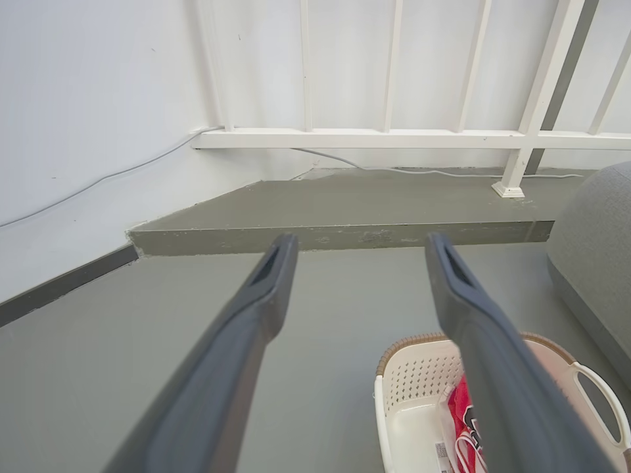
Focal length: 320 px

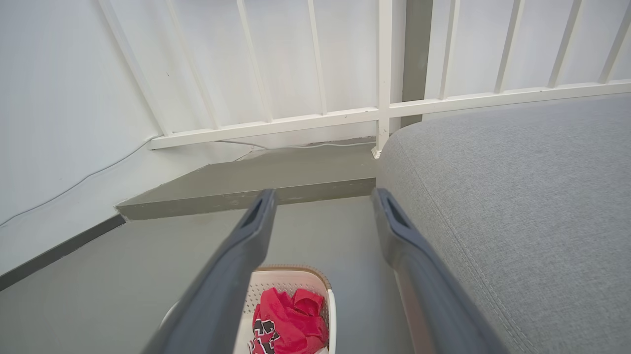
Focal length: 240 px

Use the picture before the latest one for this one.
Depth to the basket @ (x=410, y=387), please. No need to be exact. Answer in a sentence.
The distance from the camera to the basket @ (x=410, y=387) is 49 cm.
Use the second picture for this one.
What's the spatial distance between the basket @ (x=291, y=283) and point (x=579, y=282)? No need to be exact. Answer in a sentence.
The distance from the basket @ (x=291, y=283) to point (x=579, y=282) is 41 cm.
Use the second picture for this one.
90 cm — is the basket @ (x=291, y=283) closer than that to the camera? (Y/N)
Y
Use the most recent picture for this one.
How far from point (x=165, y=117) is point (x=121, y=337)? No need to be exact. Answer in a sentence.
Between point (x=121, y=337) and point (x=165, y=117), the distance is 67 cm.
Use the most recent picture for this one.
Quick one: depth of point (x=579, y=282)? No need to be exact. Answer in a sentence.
Point (x=579, y=282) sits 19 cm from the camera.
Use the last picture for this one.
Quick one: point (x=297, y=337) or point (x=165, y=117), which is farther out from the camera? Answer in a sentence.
Between point (x=165, y=117) and point (x=297, y=337), the object deeper in the scene is point (x=165, y=117).
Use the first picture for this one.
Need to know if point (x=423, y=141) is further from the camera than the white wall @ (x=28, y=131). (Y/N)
Y
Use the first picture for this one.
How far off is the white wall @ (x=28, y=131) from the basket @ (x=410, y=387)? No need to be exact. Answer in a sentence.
A straight line from the basket @ (x=410, y=387) to the white wall @ (x=28, y=131) would be 76 cm long.
